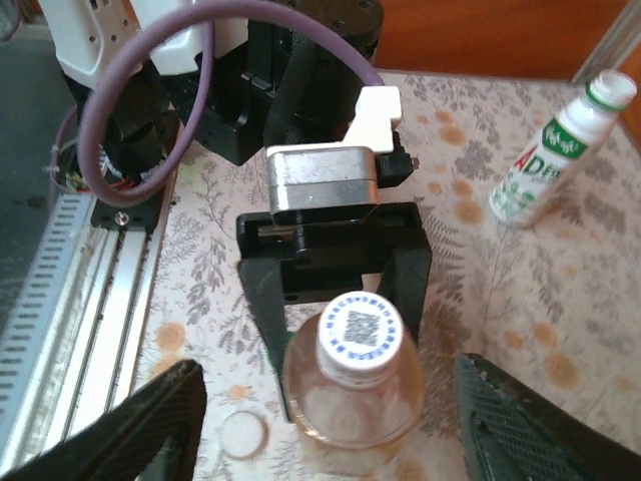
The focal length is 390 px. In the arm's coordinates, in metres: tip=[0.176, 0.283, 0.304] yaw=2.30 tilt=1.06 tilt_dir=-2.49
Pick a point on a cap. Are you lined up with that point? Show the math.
Cap: pixel (611, 90)
Going straight down, the gripper lands at: (303, 426)
Offset right in the image ≈ 0.280 m
Offset up in the image ≈ 0.289 m
Image right, in the arm's axes = (cos(yaw), sin(yaw)) = (cos(2.30), sin(2.30)) = (-0.666, 0.746)
Image up, in the arm's axes = (-sin(yaw), cos(yaw)) = (-0.746, -0.666)
Move = offset right * image right + offset up * image up = 0.280 * (-0.666, 0.746) + 0.289 * (-0.746, -0.666) = (-0.402, 0.016) m
New position = tip + move = (0.176, 0.283) + (-0.402, 0.016) = (-0.226, 0.299) m
Length of the move = sqrt((-0.402)^2 + 0.016^2) = 0.402 m
Lined up (within 0.02 m)? 0.402 >= 0.02, so no
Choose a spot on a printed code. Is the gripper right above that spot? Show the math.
Printed code: pixel (362, 328)
Going straight down, the gripper lands at: (303, 426)
Offset right in the image ≈ 0.015 m
Offset up in the image ≈ 0.023 m
Image right, in the arm's axes = (cos(yaw), sin(yaw)) = (cos(2.30), sin(2.30)) = (-0.666, 0.746)
Image up, in the arm's axes = (-sin(yaw), cos(yaw)) = (-0.746, -0.666)
Move = offset right * image right + offset up * image up = 0.015 * (-0.666, 0.746) + 0.023 * (-0.746, -0.666) = (-0.027, -0.004) m
New position = tip + move = (0.176, 0.283) + (-0.027, -0.004) = (0.149, 0.279) m
Length of the move = sqrt((-0.027)^2 + (-0.004)^2) = 0.027 m
Lined up (within 0.02 m)? 0.027 >= 0.02, so no
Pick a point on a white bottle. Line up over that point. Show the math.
White bottle: pixel (571, 139)
Going straight down, the gripper lands at: (303, 426)
Offset right in the image ≈ 0.273 m
Offset up in the image ≈ 0.279 m
Image right, in the arm's axes = (cos(yaw), sin(yaw)) = (cos(2.30), sin(2.30)) = (-0.666, 0.746)
Image up, in the arm's axes = (-sin(yaw), cos(yaw)) = (-0.746, -0.666)
Move = offset right * image right + offset up * image up = 0.273 * (-0.666, 0.746) + 0.279 * (-0.746, -0.666) = (-0.390, 0.018) m
New position = tip + move = (0.176, 0.283) + (-0.390, 0.018) = (-0.214, 0.301) m
Length of the move = sqrt((-0.390)^2 + 0.018^2) = 0.390 m
Lined up before moving (within 0.02 m)? 0.390 >= 0.02, so no
